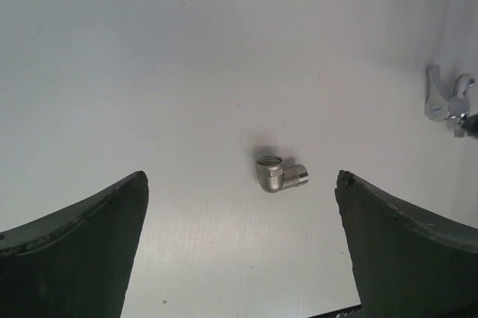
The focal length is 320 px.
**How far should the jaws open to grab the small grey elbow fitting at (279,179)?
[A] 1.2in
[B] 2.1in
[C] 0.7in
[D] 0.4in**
A

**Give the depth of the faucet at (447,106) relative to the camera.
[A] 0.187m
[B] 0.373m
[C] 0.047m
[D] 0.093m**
B

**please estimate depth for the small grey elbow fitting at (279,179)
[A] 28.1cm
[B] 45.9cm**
A

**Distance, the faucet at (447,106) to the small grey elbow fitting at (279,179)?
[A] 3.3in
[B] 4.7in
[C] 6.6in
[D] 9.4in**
D

